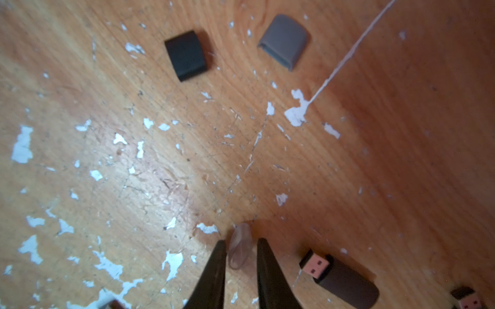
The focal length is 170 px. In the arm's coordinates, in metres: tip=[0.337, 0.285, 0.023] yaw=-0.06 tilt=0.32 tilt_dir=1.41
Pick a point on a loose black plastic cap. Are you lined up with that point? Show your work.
Loose black plastic cap: at (186, 54)
Where the gripper would land: (243, 248)
Gap right in the picture ≈ -0.027 m
Gap up in the picture ≈ 0.092 m
Picture right, in the arm's axes = (cos(yaw), sin(yaw)) = (cos(-0.06), sin(-0.06)) = (0.998, -0.060)
Picture up, in the arm's axes = (-sin(yaw), cos(yaw)) = (0.060, 0.998)
Move = gap right × picture right + gap up × picture up = -0.027 × (0.998, -0.060) + 0.092 × (0.060, 0.998) = (-0.021, 0.093) m
Goal = tip + move = (0.337, 0.285) + (-0.021, 0.093) = (0.316, 0.378) m
Length of the move = √((-0.021)² + 0.093²) = 0.095 m
Lined up (within 0.02 m)? 0.095 ≥ 0.02, so no
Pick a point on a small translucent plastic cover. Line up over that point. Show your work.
Small translucent plastic cover: at (240, 251)
Where the gripper would land: (243, 248)
Gap right in the picture ≈ -0.002 m
Gap up in the picture ≈ -0.002 m
Picture right, in the arm's axes = (cos(yaw), sin(yaw)) = (cos(-0.06), sin(-0.06)) = (0.998, -0.060)
Picture up, in the arm's axes = (-sin(yaw), cos(yaw)) = (0.060, 0.998)
Move = gap right × picture right + gap up × picture up = -0.002 × (0.998, -0.060) + (-0.002) × (0.060, 0.998) = (-0.002, -0.002) m
Goal = tip + move = (0.337, 0.285) + (-0.002, -0.002) = (0.335, 0.283) m
Length of the move = √((-0.002)² + (-0.002)²) = 0.003 m
Already lined up (within 0.02 m)? 0.003 < 0.02, so yes
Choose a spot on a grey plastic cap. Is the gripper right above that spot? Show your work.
Grey plastic cap: at (284, 40)
Where the gripper would land: (243, 248)
Gap right in the picture ≈ 0.017 m
Gap up in the picture ≈ 0.099 m
Picture right, in the arm's axes = (cos(yaw), sin(yaw)) = (cos(-0.06), sin(-0.06)) = (0.998, -0.060)
Picture up, in the arm's axes = (-sin(yaw), cos(yaw)) = (0.060, 0.998)
Move = gap right × picture right + gap up × picture up = 0.017 × (0.998, -0.060) + 0.099 × (0.060, 0.998) = (0.023, 0.098) m
Goal = tip + move = (0.337, 0.285) + (0.023, 0.098) = (0.360, 0.383) m
Length of the move = √(0.023² + 0.098²) = 0.101 m
Lined up (within 0.02 m)? 0.101 ≥ 0.02, so no
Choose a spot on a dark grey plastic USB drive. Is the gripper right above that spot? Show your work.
Dark grey plastic USB drive: at (346, 283)
Where the gripper would land: (243, 248)
Gap right in the picture ≈ 0.059 m
Gap up in the picture ≈ -0.021 m
Picture right, in the arm's axes = (cos(yaw), sin(yaw)) = (cos(-0.06), sin(-0.06)) = (0.998, -0.060)
Picture up, in the arm's axes = (-sin(yaw), cos(yaw)) = (0.060, 0.998)
Move = gap right × picture right + gap up × picture up = 0.059 × (0.998, -0.060) + (-0.021) × (0.060, 0.998) = (0.058, -0.024) m
Goal = tip + move = (0.337, 0.285) + (0.058, -0.024) = (0.395, 0.261) m
Length of the move = √(0.058² + (-0.024)²) = 0.063 m
Lined up (within 0.02 m)? 0.063 ≥ 0.02, so no
